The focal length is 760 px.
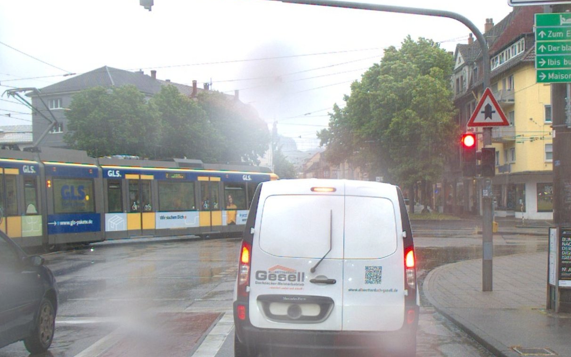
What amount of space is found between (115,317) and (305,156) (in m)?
4.98

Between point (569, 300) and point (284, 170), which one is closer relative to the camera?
point (284, 170)

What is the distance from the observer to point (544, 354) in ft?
25.2

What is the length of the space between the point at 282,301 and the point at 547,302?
7167 millimetres

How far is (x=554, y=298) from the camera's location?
11.9 metres

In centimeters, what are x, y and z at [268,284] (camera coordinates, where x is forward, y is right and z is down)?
(686, -15, 91)

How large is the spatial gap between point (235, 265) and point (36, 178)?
20.7 meters

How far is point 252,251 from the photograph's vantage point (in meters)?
6.94

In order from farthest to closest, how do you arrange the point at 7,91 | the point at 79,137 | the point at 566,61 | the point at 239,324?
the point at 79,137, the point at 7,91, the point at 566,61, the point at 239,324

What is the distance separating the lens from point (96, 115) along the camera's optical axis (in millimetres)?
76960

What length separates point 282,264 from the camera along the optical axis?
22.4 ft

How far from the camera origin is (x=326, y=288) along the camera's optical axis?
678cm

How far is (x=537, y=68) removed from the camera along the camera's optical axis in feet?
36.5

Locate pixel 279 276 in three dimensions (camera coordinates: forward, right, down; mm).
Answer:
(6839, -51, 838)

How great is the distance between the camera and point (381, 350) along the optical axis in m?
6.81

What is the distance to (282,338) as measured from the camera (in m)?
6.74

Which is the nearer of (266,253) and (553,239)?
(266,253)

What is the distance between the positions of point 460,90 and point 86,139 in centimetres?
6976

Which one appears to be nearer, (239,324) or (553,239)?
(239,324)

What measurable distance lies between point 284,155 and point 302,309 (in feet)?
4.34

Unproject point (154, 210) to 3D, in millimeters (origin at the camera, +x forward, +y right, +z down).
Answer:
(31502, -5350, 1259)

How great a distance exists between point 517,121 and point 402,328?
5.98 meters

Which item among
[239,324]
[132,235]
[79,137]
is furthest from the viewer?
[79,137]
